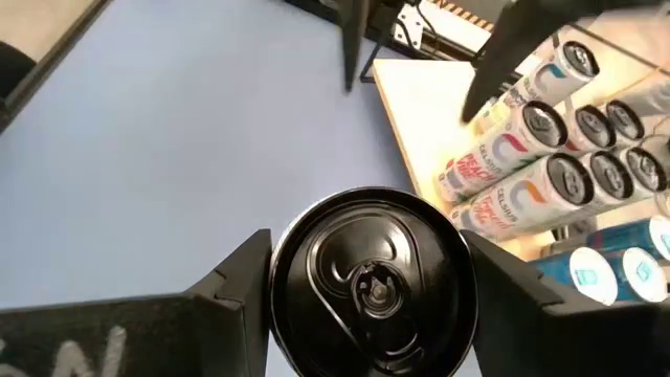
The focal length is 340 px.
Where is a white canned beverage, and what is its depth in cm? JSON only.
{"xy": [531, 136], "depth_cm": 31.9}
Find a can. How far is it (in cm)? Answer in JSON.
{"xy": [580, 270], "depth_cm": 29.7}
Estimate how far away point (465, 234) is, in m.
0.103
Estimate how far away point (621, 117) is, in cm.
37.5
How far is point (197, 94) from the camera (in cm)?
42.6
